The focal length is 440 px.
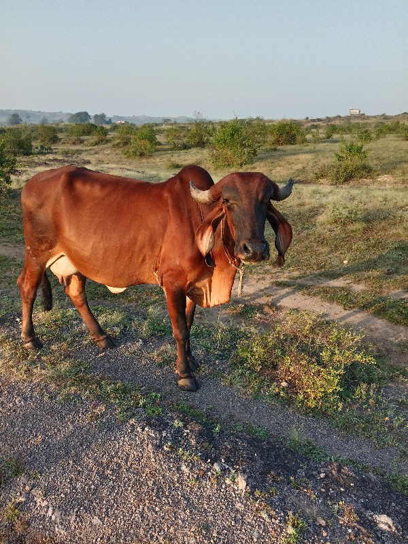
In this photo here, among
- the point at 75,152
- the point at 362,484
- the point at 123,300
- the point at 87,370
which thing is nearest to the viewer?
the point at 362,484

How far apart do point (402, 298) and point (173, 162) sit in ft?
71.9

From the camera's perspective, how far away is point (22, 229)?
39.5 feet

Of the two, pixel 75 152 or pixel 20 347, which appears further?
pixel 75 152

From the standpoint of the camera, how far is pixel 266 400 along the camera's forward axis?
4.68m

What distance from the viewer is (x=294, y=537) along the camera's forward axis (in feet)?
9.72

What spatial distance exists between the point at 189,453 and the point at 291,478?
2.71 feet

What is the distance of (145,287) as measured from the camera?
811 cm

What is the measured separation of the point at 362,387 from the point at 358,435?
73 cm

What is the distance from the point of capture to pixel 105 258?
4.61 meters

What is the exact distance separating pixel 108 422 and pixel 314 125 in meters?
59.5

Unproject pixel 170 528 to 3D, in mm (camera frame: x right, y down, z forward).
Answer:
(-234, 1785, 3080)

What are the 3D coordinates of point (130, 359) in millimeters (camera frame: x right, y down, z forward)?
(-870, 1031, 5227)

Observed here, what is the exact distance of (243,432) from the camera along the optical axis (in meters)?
4.13

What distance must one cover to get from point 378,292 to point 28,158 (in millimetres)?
26964

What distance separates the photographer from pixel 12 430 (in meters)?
4.00

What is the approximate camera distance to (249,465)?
11.7 feet

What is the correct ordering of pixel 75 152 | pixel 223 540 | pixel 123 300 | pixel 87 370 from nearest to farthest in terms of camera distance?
pixel 223 540 < pixel 87 370 < pixel 123 300 < pixel 75 152

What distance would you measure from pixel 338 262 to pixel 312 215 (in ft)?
12.3

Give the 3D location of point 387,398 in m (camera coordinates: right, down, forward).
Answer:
(2.06, 1.42, 4.95)

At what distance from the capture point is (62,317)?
6.09m

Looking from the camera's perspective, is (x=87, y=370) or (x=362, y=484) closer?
(x=362, y=484)
